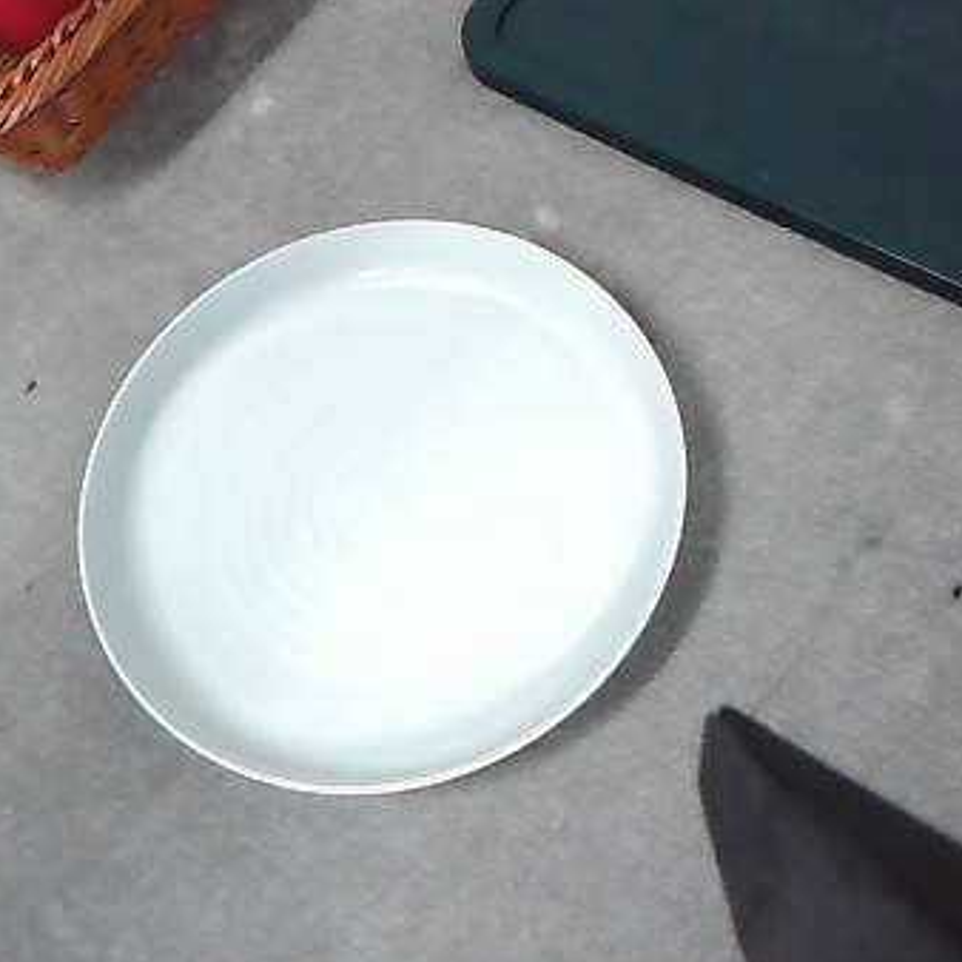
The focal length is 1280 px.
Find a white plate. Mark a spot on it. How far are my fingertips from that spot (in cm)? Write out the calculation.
Where the fingertips would meet: at (323, 754), depth: about 12.3 cm
White plate: at (382, 502), depth: about 39.5 cm
Forward = object depth - fingertip depth = 39.5 - 12.3 = 27.2 cm
Right of the fingertips: about 2.1 cm
Down from the fingertips: about -1.2 cm
Total distance = sqrt(forward^2 + right^2 + down^2) = sqrt(27.2^2 + 2.1^2 + (-1.2)^2) = 27.3 cm
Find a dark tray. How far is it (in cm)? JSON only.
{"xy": [917, 49], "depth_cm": 40.9}
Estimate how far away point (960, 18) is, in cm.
41.1
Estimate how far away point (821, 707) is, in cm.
33.7
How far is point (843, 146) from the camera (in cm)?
40.2
